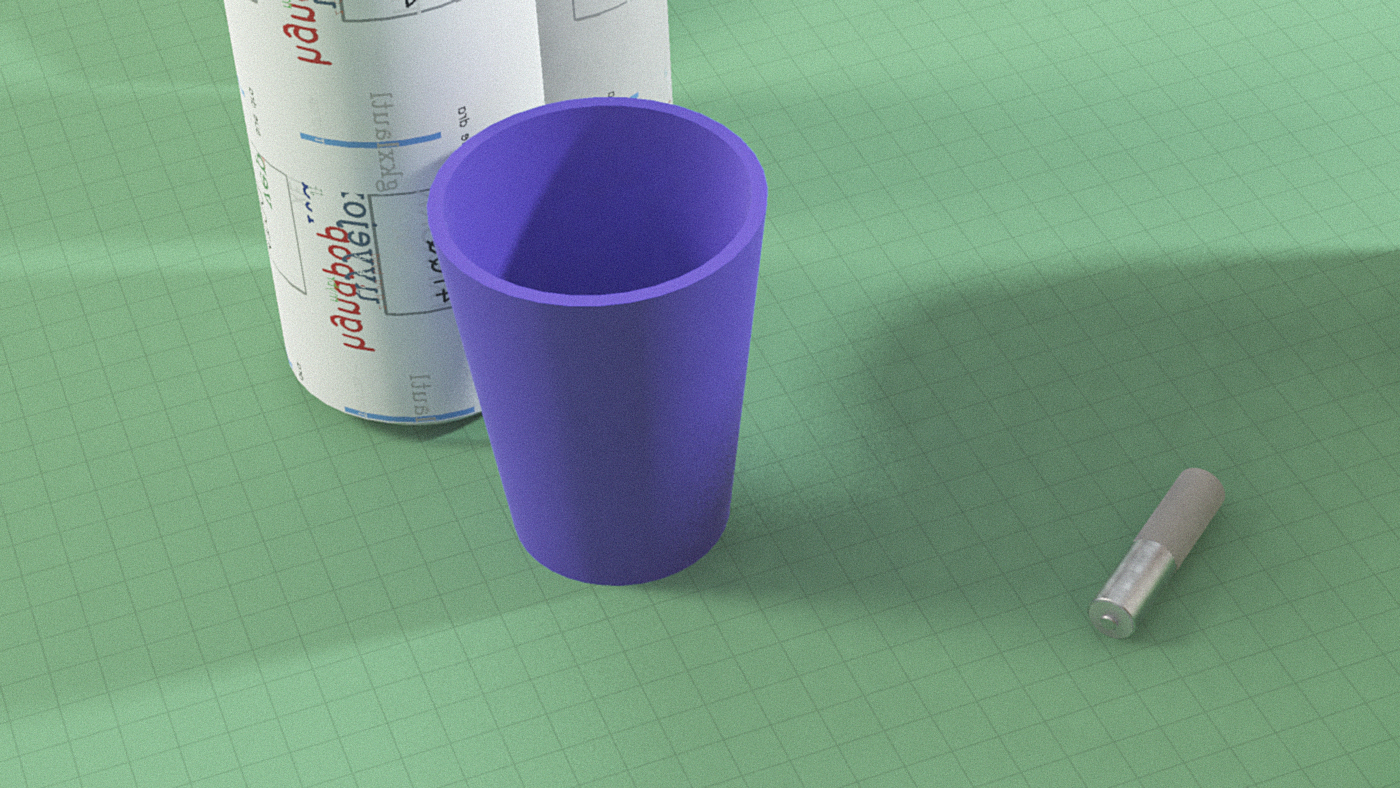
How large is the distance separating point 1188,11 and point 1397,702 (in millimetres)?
239

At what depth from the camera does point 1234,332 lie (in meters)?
0.637

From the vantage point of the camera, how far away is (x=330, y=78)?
21.89 inches

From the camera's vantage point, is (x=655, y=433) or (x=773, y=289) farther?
(x=773, y=289)

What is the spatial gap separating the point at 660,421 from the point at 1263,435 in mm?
143

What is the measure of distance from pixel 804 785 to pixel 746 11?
0.262 meters

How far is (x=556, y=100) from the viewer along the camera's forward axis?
2.121 ft

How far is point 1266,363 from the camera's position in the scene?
2.062 feet

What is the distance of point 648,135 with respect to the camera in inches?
22.47

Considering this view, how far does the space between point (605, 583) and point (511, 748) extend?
4.7 cm

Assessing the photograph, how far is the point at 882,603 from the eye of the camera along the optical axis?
0.578 m

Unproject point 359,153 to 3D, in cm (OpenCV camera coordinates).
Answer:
(-6.8, -4.8, 56.7)

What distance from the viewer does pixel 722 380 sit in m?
0.554

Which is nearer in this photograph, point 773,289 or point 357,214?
point 357,214

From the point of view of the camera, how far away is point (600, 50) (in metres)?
0.641

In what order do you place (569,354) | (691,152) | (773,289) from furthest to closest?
(773,289), (691,152), (569,354)

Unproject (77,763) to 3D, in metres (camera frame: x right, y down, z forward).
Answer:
(-0.121, 0.072, 0.554)
